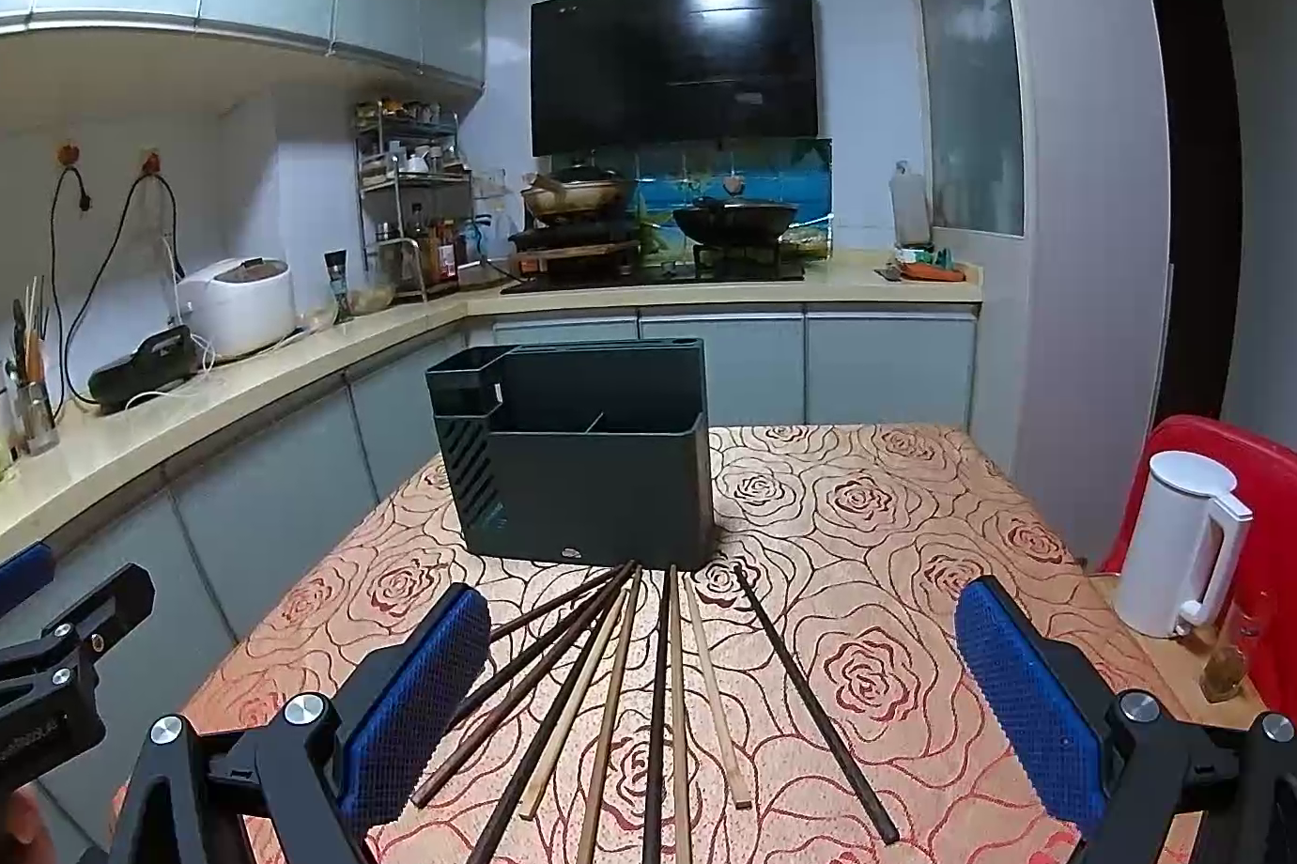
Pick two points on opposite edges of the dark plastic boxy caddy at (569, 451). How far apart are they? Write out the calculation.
True span ≈ 17.1 cm
Edges: (566, 345), (574, 563)
Span in pixels = √((574 − 566)² + (563 − 345)²) = 218 px
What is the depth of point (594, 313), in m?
1.267
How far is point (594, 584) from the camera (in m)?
0.415
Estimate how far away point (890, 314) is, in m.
1.192
